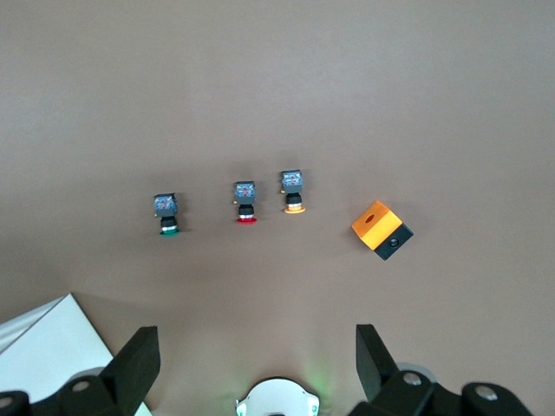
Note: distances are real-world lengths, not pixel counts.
| pixel (163, 20) ↔ pixel (140, 235) distance | 388 millimetres |
| lens-to-pixel (521, 54) distance | 582 millimetres |
| farther item, pixel (56, 211) vs pixel (461, 384) | Pixel (461, 384) |
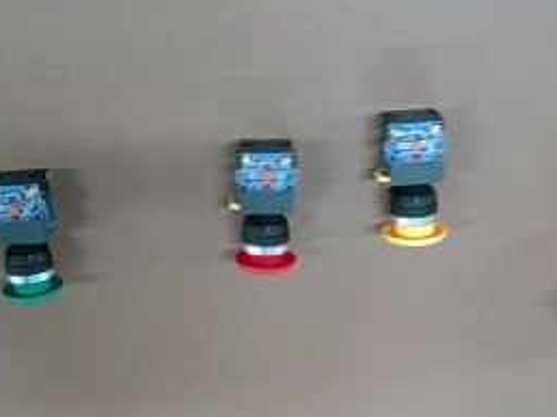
| pixel (57, 409) ↔ pixel (119, 154) distance | 195 millimetres |
| lens-to-pixel (119, 154) distance | 510 millimetres |
